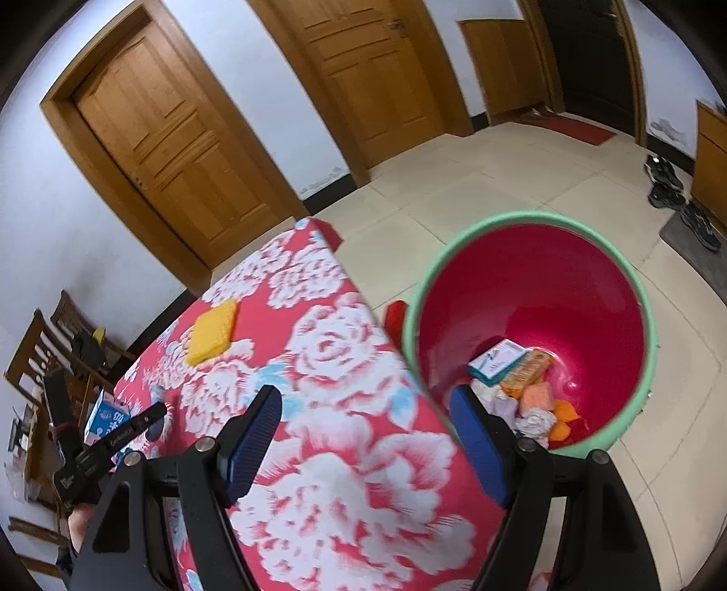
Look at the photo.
Input: Determine the additional camera distance of the surface at (271,100) over the surface at (509,341).
(A) 70.4 centimeters
(B) 139.2 centimeters
Output: A
Input: Guess how far the surface at (417,404) is from the lens.
(A) 28.9 centimeters
(B) 17.1 centimeters
Output: B
Input: What's the z-distance of the surface at (394,245) from the camera?
(A) 254.7 centimeters
(B) 55.1 centimeters
(C) 547.6 centimeters
(D) 118.4 centimeters
Output: D
Input: If you measured straight from the surface at (226,216) to the surface at (271,100) with a ruler, what would you get?
(A) 87.2 centimeters
(B) 163.2 centimeters
Output: A
Input: what is distance of the surface at (226,216) to the camera
(A) 302.9 centimeters
(B) 168.5 centimeters
Output: B
Input: Find the distance between the surface at (321,183) and the camera.
(A) 279.8 centimeters
(B) 88.5 centimeters
(C) 157.3 centimeters
(D) 49.8 centimeters
Output: C
Input: how far away is the surface at (148,213) from the camera in this shot
(A) 137.4 centimeters
(B) 289.8 centimeters
(C) 65.1 centimeters
(D) 30.9 centimeters
Output: A
